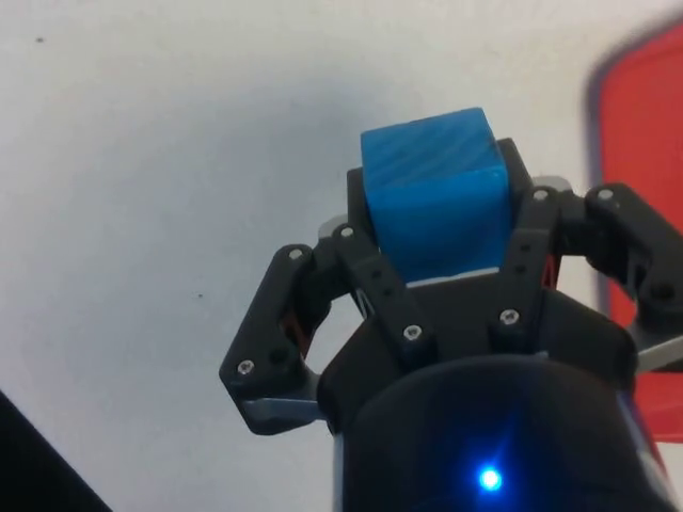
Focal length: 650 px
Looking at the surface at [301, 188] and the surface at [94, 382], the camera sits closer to the surface at [301, 188].
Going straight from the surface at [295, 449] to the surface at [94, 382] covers 17.6 centimetres.
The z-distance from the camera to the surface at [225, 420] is 53.3 centimetres.
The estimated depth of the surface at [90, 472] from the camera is 56.9 centimetres.
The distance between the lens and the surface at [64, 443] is 54.1 centimetres.
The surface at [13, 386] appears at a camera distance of 49.4 centimetres.
